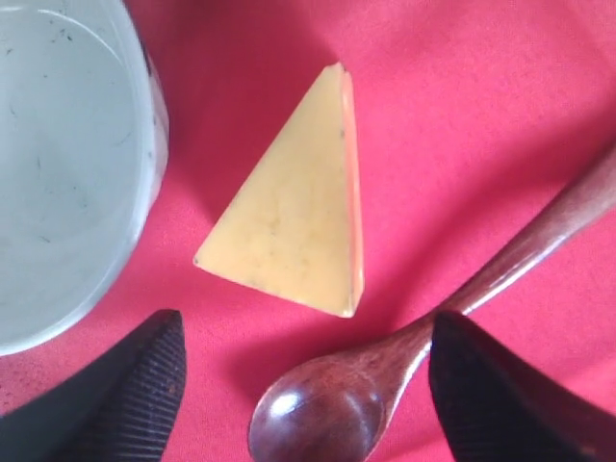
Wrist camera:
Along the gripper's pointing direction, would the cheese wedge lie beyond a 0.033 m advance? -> Nope
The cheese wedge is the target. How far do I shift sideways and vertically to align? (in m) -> Left 0.007 m, up 0.020 m
